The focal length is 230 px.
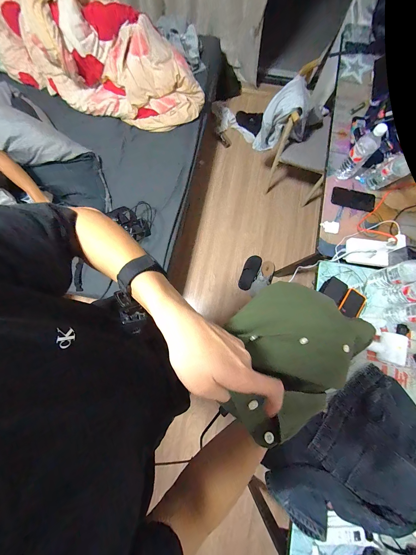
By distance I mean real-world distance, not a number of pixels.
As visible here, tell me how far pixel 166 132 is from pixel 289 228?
41.71 inches

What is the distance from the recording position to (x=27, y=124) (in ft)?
3.493

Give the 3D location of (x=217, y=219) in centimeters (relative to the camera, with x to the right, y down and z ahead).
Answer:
(7.0, -43.4, 168.5)

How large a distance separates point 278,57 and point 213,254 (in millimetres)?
1974

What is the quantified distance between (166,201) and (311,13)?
2.105 metres

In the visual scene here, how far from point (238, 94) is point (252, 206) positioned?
952 millimetres

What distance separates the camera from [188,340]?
0.243 m

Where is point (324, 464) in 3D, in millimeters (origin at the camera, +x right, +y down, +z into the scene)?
(342, 549, 662)

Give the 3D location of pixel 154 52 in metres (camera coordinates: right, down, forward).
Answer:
(-0.269, -1.121, 1.126)

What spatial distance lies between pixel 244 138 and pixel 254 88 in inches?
16.85

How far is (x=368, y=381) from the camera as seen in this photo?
73.9cm

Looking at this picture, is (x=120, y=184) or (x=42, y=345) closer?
(x=42, y=345)

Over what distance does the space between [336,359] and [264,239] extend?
126.5cm

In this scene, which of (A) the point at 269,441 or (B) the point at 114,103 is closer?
(A) the point at 269,441

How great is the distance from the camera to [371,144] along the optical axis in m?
0.755

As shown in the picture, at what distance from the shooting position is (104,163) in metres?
1.312

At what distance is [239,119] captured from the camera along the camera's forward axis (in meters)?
1.707

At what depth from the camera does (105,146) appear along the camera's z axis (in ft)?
4.365

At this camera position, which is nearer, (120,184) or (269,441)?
(269,441)

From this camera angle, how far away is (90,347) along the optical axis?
0.273m

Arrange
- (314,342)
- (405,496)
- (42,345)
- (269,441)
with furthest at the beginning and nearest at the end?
(405,496)
(314,342)
(269,441)
(42,345)

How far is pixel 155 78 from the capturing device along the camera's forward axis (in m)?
1.163

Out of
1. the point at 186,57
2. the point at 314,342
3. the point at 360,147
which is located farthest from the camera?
the point at 186,57
